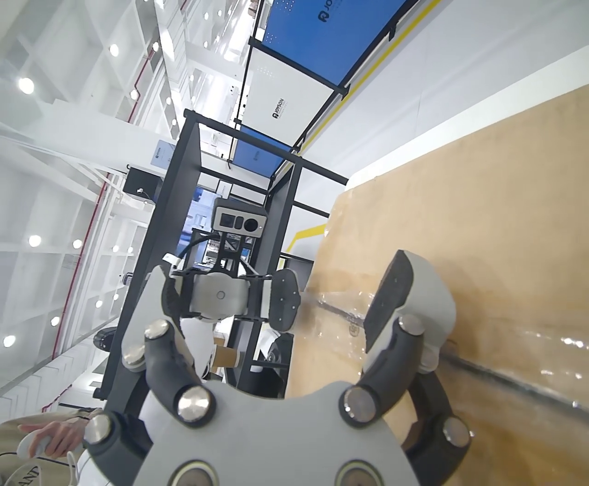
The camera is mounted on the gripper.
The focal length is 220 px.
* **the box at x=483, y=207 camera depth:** 102 millimeters
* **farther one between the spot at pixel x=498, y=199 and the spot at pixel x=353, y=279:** the spot at pixel x=353, y=279
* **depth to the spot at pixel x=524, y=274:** 80 millimeters
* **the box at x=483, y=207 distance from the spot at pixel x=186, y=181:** 741 millimeters
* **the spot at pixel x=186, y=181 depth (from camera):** 688 millimeters
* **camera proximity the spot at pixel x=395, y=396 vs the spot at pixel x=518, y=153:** the spot at pixel x=395, y=396
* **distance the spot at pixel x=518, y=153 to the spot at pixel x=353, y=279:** 124 millimeters
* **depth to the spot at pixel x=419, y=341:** 70 millimeters
